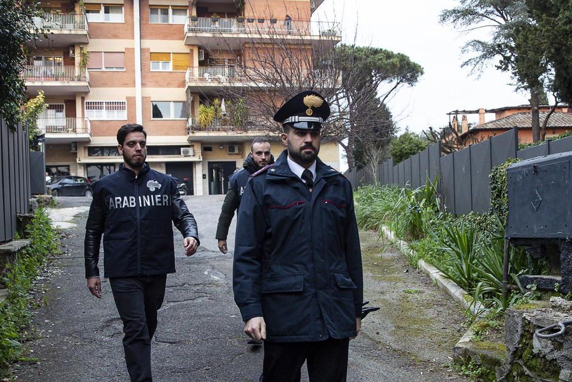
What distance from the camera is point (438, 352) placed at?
647cm

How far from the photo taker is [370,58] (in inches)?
1016

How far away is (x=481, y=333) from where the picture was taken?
627 centimetres

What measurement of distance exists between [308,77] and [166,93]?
65.8ft

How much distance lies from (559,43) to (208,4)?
1117 inches

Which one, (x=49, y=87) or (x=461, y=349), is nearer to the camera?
(x=461, y=349)

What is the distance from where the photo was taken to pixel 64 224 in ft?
54.0

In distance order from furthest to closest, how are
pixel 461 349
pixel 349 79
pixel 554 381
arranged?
1. pixel 349 79
2. pixel 461 349
3. pixel 554 381

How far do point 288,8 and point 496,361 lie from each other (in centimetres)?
3766

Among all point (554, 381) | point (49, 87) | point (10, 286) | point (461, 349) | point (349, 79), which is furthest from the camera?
point (49, 87)

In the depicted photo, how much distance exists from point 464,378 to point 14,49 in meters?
6.12

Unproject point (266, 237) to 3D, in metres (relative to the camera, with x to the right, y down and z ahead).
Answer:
(-0.10, 0.25, 3.73)

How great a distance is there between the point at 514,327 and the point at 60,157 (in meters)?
38.8

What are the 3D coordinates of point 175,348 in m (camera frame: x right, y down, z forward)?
(-1.06, 1.51, 6.64)

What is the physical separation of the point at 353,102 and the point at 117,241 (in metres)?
19.1

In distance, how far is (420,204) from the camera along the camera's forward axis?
13.1 meters

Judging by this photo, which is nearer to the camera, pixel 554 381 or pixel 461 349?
pixel 554 381

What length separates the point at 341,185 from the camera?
3815 mm

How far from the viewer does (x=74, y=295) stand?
29.8ft

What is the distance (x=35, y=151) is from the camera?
1945cm

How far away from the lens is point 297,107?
392 cm

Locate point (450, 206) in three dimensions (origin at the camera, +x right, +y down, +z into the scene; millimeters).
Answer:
(3030, 279, 12772)
